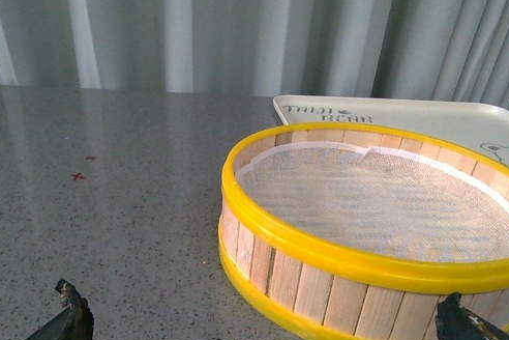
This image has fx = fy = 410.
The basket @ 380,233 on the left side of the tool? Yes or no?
No
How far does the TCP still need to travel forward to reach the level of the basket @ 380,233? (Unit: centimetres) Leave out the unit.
17.7
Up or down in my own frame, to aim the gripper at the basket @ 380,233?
down
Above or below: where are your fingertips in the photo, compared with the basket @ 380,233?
Below
